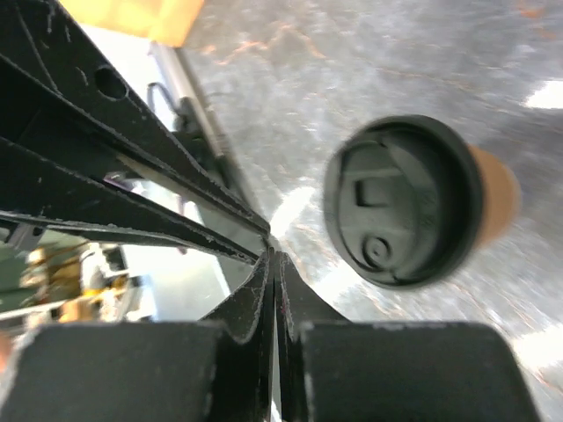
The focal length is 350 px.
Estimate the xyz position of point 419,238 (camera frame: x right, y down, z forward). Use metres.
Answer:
(0.061, 0.012, 0.151)

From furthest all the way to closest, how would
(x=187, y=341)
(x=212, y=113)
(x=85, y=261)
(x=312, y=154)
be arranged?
(x=85, y=261) > (x=212, y=113) > (x=312, y=154) > (x=187, y=341)

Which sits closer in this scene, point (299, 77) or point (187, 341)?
point (187, 341)

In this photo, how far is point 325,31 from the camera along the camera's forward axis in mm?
323

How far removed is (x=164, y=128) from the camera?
0.113 m

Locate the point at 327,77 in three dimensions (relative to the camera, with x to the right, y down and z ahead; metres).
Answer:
(0.045, -0.127, 0.325)

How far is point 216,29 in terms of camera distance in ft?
1.581

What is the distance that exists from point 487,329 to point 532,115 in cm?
22.1

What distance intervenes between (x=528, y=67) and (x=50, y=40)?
238mm

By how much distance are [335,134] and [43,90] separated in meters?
0.264

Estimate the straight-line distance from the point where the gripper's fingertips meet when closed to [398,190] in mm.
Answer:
64

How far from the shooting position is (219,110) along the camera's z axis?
49.2 centimetres

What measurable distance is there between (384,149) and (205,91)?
42.6 centimetres

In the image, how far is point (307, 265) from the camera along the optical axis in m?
0.369

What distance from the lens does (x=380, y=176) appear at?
163mm

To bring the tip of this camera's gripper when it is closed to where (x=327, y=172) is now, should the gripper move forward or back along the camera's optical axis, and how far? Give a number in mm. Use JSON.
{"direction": "forward", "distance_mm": 43}

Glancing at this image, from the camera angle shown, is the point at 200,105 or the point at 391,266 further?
the point at 200,105

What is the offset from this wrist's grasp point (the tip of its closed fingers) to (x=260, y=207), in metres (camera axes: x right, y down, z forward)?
(-0.022, -0.026, 0.280)

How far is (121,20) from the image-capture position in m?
0.497

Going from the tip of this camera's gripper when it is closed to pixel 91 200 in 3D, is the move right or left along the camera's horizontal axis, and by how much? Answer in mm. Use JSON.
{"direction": "left", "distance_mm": 54}

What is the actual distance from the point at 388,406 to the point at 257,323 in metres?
0.048

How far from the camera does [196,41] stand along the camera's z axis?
534 mm

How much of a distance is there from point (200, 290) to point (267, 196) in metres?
0.259

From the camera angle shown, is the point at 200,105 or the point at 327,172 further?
the point at 200,105

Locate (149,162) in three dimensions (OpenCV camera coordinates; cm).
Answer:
(-4.3, -1.6, 11.1)

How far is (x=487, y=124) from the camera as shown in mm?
220

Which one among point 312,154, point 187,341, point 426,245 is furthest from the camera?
point 312,154
